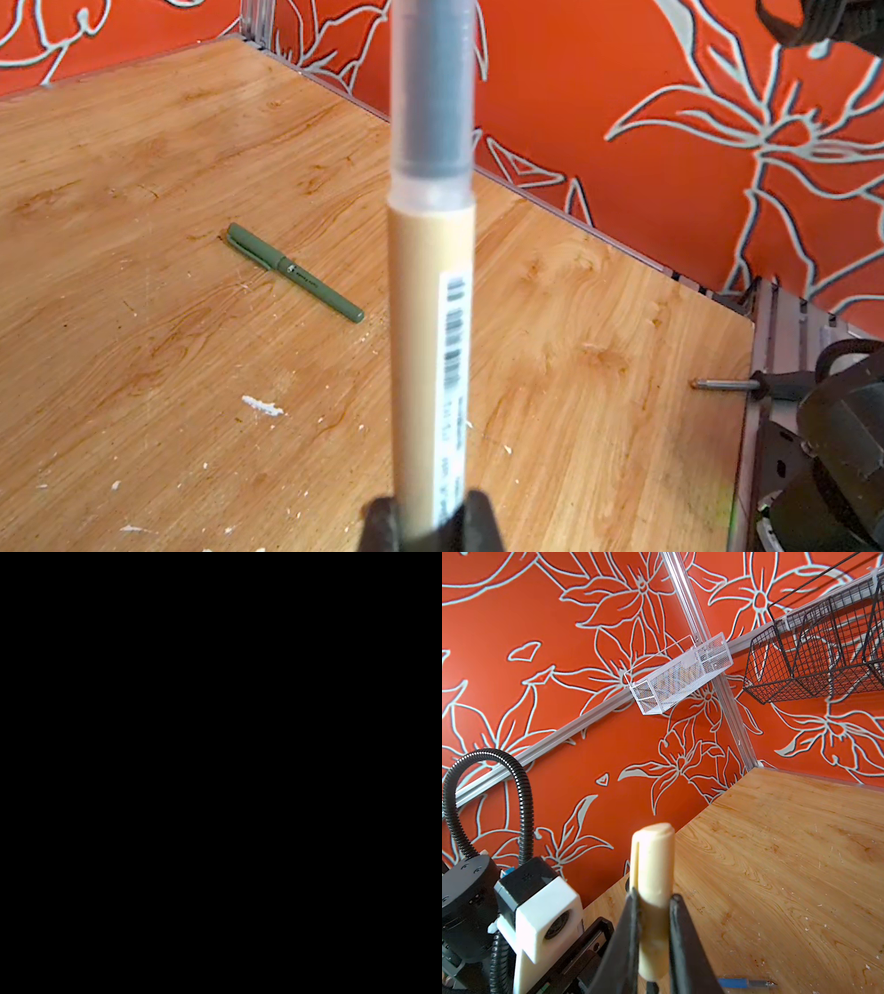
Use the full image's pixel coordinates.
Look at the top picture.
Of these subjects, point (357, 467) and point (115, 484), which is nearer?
point (115, 484)

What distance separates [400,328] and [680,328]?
54.7cm

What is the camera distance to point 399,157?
2.80 inches

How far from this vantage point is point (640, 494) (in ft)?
1.434

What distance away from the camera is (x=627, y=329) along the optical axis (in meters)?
0.557

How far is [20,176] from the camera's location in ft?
1.605

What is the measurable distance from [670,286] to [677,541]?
26.0cm

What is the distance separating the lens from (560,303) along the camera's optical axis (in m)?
0.557

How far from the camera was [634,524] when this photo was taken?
0.420 m

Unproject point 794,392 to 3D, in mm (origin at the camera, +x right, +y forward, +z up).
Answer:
(300, 543, -89)

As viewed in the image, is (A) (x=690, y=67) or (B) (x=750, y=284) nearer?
(A) (x=690, y=67)

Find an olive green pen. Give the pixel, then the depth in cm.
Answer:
(296, 272), 48.4 cm

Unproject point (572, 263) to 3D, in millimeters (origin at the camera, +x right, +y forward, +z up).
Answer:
(129, 606, 16)

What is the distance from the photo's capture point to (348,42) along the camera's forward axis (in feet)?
2.591

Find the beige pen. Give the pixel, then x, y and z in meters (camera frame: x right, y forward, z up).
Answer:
(430, 318), at (-0.002, 0.077, -0.004)

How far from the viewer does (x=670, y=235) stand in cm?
70.8

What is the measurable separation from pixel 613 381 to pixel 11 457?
41.4cm

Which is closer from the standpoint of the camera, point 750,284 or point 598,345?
point 598,345

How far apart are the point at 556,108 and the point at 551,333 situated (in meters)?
0.291
